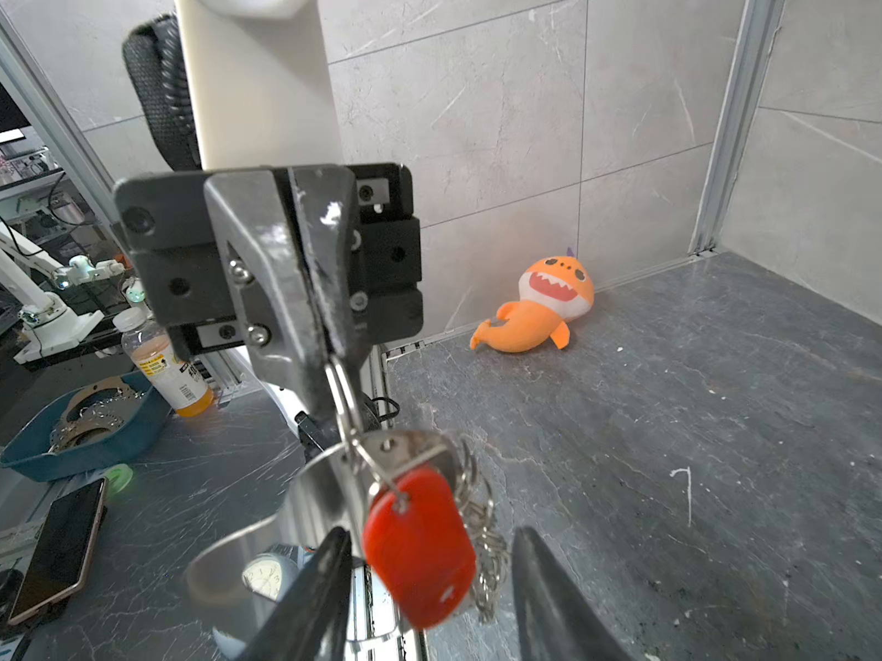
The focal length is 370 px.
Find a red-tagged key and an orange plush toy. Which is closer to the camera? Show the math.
Red-tagged key: at (413, 524), depth ~ 7.2 cm
Orange plush toy: at (557, 292), depth ~ 61.0 cm
Comparison: 7.2 < 61.0
Answer: red-tagged key
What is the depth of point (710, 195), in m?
0.739
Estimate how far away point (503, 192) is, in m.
0.665
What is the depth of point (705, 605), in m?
0.336
